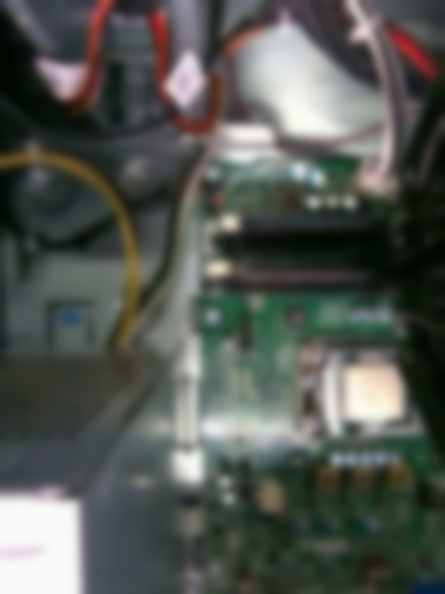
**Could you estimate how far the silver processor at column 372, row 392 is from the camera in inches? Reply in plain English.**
Looking through the camera, the silver processor at column 372, row 392 is about 7.3 in away.

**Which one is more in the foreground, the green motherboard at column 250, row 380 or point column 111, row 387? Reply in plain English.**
Between the green motherboard at column 250, row 380 and point column 111, row 387, the one more in the foreground is point column 111, row 387.

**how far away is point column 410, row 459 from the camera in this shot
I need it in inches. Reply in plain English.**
Measured from the camera, point column 410, row 459 is 7.6 in away.

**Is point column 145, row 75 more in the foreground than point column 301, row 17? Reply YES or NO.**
NO

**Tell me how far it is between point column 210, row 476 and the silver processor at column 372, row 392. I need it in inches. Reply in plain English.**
The segment joining point column 210, row 476 and the silver processor at column 372, row 392 has a length of 3.7 in.

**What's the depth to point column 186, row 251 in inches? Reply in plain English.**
The z-distance from the camera to point column 186, row 251 is 7.7 in.

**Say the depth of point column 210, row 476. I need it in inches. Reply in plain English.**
Point column 210, row 476 is at a depth of 7.6 in.

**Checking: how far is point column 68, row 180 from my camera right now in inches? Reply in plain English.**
The distance between the lens and point column 68, row 180 is 7.8 in.

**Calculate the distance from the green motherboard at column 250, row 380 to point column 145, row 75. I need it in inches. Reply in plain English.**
The distance separating the green motherboard at column 250, row 380 and point column 145, row 75 is roughly 6.6 in.

